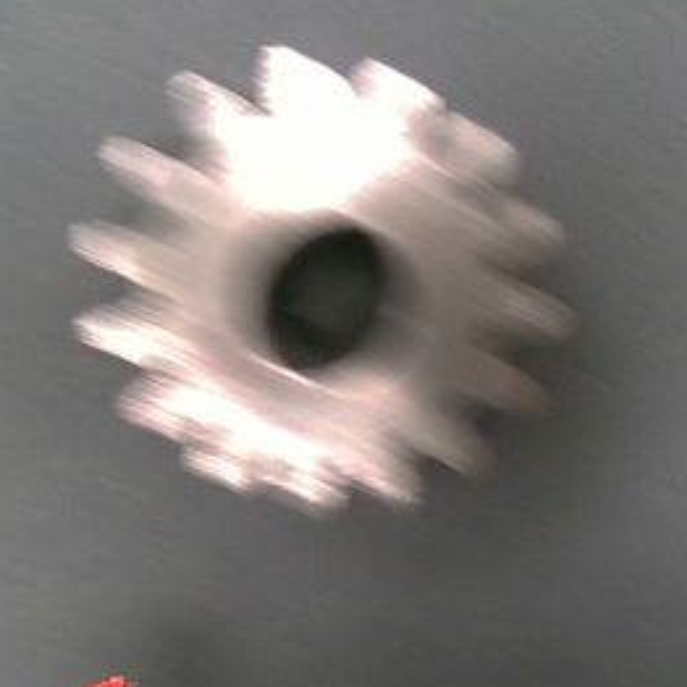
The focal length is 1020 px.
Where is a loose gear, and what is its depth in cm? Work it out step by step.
Pixel: (323, 313)
Edge pixels: (247, 490), (395, 75)
Span in the image = √((395 - 247)² + (490 - 75)²) = 441 px
Real span ≈ 5.0 cm
Depth = focal length × real span / span in the image = 1020 × 5.0 / 441 = 11.6 cm
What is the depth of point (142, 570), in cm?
12.8
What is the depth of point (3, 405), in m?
0.119
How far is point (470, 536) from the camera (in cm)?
13.0
